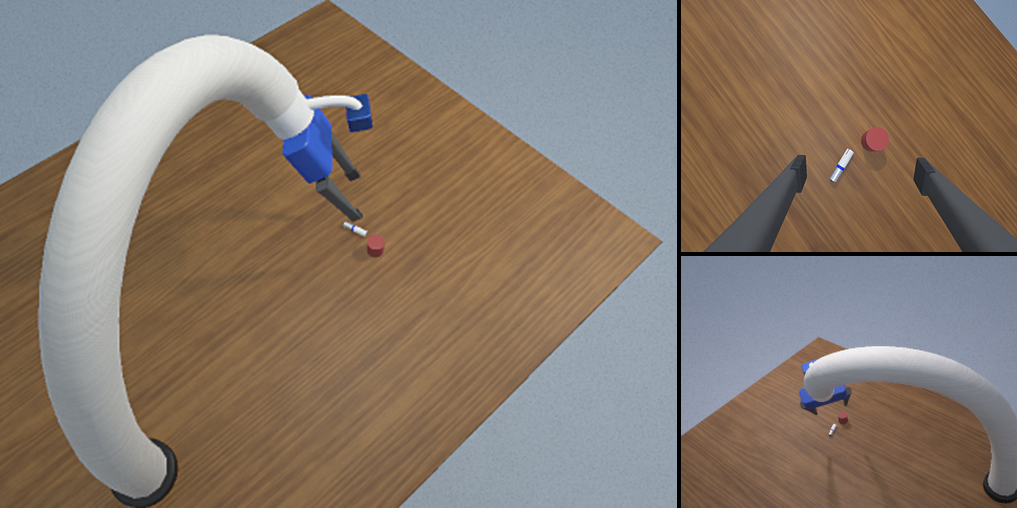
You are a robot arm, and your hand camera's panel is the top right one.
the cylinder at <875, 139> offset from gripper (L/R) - 0.9 inches right
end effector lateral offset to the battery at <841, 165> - 0.7 inches left
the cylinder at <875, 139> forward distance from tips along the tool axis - 3.4 inches
